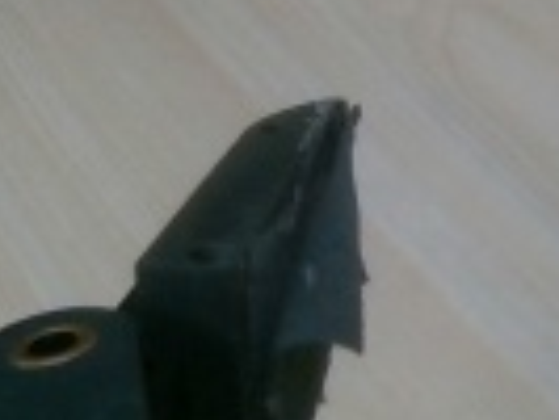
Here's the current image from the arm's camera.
Find the distance between point (405, 220) and the camera. Roughly is fine.
=> 26 cm
Are the camera and point (10, 119) separated by more than 44 cm? Write 1 for yes and 0 for no.
=> 0
Does point (321, 119) lie farther from the camera than point (123, 39)? Write 1 for yes and 0 for no.
=> 0
Report the depth value at point (426, 132). Roughly is fine.
=> 27 cm
If I'm looking through this camera, how far away is point (60, 346)? Roughly is fine.
=> 7 cm
Give me the direct distance from point (145, 186) to point (405, 220). Roughly is fine.
=> 8 cm
